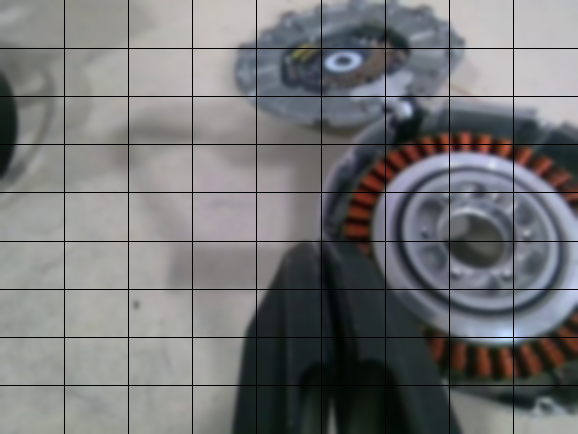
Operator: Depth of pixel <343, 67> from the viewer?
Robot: About 15.1 centimeters.
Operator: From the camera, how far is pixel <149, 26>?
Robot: The depth is 20.0 centimeters.
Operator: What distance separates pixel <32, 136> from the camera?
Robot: The depth is 16.7 centimeters.
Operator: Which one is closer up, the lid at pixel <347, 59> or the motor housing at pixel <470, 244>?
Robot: Going with the motor housing.
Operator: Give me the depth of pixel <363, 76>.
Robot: Approximately 14.4 centimeters.
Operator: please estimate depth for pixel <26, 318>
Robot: Approximately 12.6 centimeters.
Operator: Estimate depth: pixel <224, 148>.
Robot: Its depth is about 15.4 centimeters.
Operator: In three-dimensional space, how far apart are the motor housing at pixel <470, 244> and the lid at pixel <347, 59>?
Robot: roughly 9.5 centimeters
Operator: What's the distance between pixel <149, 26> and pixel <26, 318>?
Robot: 16.4 centimeters or so.
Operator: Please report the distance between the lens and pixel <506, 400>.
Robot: It's roughly 9.1 centimeters from the lens.
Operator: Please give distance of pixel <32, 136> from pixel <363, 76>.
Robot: Looks like 15.6 centimeters.
